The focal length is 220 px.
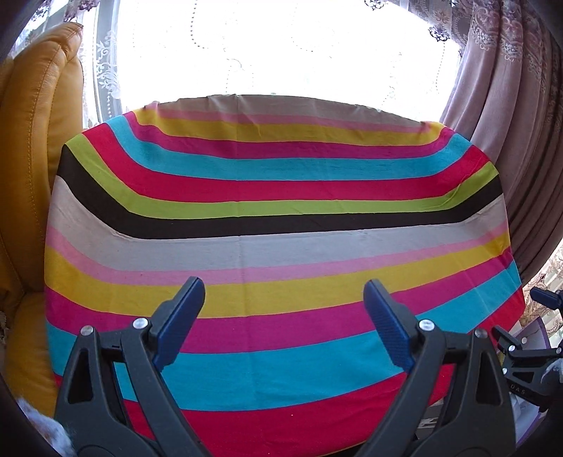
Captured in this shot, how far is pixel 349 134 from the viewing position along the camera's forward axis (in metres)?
0.498

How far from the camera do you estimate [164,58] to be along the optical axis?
0.358 meters

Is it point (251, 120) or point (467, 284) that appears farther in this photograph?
point (251, 120)

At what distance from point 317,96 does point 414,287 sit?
49.1cm

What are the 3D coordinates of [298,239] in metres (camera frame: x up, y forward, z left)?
(-0.024, 0.329, -0.020)

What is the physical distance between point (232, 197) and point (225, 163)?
99 mm

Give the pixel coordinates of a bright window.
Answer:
[274,46]

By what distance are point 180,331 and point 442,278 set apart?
1.231 feet

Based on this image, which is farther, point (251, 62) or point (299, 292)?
point (251, 62)

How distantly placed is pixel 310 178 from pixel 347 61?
341mm

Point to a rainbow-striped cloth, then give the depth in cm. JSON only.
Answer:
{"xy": [274, 225], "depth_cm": 34.8}

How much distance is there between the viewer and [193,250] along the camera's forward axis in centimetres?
28.8

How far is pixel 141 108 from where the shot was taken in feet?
1.229

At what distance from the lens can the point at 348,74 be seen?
0.453 metres

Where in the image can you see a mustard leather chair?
(32,176)

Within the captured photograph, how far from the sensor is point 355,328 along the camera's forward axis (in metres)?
0.224

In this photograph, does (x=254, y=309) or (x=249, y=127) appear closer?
(x=254, y=309)

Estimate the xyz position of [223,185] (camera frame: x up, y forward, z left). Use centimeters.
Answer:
(7.3, 40.2, 11.9)

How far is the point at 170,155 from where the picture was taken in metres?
0.398

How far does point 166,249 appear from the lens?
282 millimetres
